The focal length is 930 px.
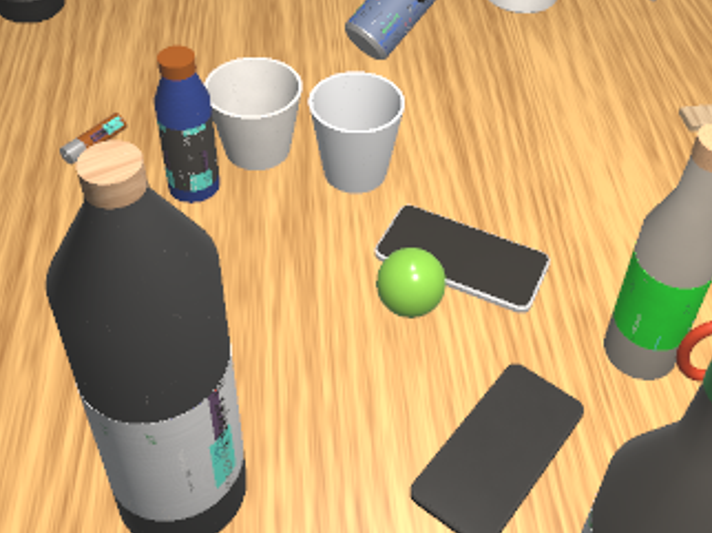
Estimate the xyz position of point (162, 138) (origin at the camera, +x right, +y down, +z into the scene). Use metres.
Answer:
(-0.165, -0.110, 0.808)

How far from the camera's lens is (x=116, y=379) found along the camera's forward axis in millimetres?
503

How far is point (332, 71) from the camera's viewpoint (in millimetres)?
985

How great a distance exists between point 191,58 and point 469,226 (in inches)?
11.05

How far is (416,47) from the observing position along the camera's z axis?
3.334 feet

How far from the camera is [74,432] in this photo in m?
0.708

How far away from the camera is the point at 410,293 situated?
2.417ft

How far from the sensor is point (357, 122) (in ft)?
2.892

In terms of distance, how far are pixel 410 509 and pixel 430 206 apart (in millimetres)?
293

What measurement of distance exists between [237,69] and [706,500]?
23.57 inches

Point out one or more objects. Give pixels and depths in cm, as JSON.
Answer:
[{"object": "cup", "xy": [255, 96], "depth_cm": 89.9}, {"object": "bottle", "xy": [186, 127], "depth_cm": 78.8}, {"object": "can", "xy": [399, 3], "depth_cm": 88.6}]

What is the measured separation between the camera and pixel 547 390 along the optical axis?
723 millimetres

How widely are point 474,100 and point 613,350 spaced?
1.098 ft

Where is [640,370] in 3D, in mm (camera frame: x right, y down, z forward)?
(223, 81, 731)

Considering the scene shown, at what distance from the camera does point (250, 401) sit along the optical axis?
2.380 ft
